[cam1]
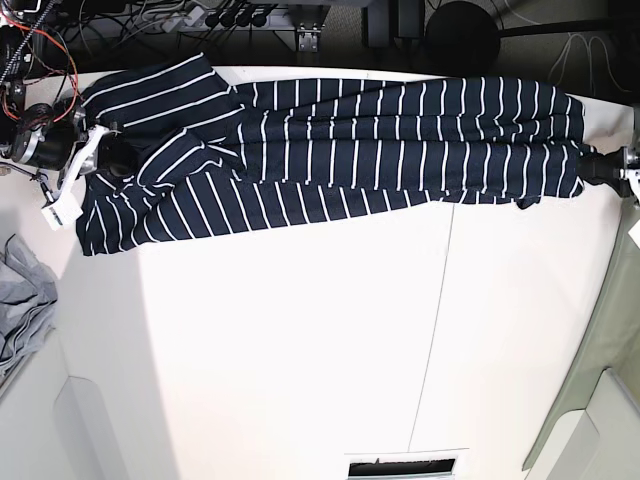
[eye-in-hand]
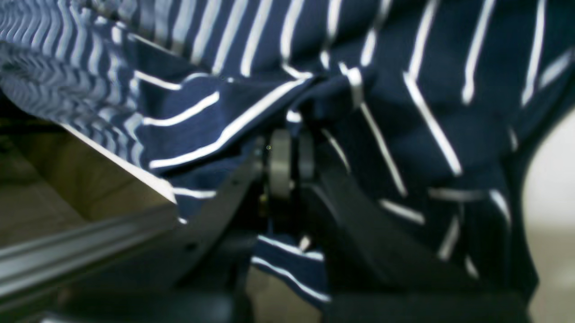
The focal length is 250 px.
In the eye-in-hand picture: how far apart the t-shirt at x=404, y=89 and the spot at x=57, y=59 Approximately 382 millimetres
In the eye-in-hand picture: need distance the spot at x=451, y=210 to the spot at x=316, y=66 Approximately 115 millimetres
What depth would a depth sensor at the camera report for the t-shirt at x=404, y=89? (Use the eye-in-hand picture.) Approximately 130 millimetres
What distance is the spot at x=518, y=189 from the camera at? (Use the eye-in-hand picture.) Approximately 120 millimetres
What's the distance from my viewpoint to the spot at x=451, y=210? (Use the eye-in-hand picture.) Approximately 130 millimetres
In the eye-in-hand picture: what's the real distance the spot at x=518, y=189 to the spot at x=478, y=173 Approximately 20 millimetres
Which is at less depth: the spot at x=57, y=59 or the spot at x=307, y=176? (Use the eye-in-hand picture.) The spot at x=307, y=176
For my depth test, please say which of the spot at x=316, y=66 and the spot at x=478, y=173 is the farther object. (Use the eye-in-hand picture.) The spot at x=316, y=66
